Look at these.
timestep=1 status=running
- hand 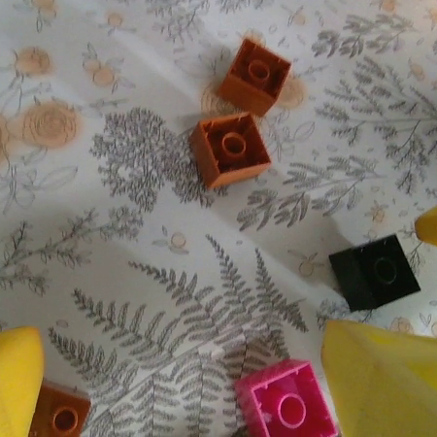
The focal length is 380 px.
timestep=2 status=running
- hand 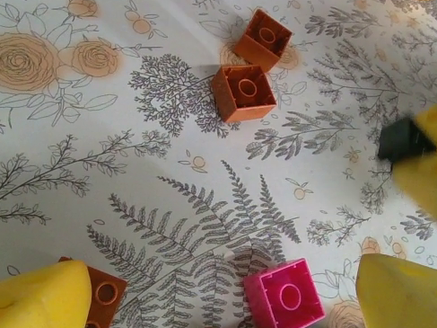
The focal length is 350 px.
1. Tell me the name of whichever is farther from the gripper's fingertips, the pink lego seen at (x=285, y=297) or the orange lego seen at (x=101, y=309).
the pink lego
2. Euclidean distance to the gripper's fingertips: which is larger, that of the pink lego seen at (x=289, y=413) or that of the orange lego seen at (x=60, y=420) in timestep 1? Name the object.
the pink lego
